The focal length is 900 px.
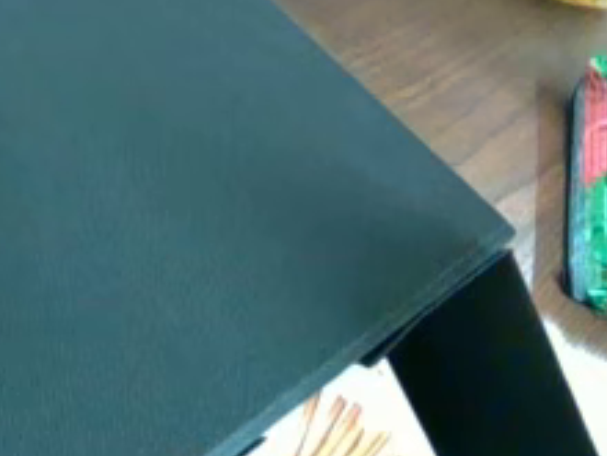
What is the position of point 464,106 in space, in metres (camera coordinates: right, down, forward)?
(0.070, -0.056, 0.439)

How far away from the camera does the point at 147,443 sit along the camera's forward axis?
0.607ft

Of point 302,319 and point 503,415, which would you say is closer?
point 302,319

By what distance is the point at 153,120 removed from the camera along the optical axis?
24.4 cm

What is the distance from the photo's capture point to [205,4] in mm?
288

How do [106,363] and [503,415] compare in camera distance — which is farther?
[503,415]

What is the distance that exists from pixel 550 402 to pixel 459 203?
6.5 centimetres

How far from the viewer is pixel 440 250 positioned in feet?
0.873

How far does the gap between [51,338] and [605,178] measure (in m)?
0.353

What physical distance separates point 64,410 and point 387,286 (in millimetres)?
99

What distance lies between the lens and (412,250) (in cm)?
26.1

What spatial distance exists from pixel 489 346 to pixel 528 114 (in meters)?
0.207

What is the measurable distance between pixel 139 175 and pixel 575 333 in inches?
11.50

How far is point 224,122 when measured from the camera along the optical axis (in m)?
0.257

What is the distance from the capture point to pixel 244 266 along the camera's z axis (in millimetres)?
227

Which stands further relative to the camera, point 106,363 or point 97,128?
point 97,128

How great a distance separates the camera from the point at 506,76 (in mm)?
470

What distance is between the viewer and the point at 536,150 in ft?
1.559

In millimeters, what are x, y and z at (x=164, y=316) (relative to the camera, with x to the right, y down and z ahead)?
(-32, 20, 207)

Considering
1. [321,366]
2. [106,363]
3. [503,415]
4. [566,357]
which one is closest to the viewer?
[106,363]

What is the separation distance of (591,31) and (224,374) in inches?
15.94

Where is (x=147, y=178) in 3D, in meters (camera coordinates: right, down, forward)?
(-0.041, -0.013, 0.230)

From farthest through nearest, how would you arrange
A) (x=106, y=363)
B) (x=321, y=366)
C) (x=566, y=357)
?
(x=566, y=357), (x=321, y=366), (x=106, y=363)
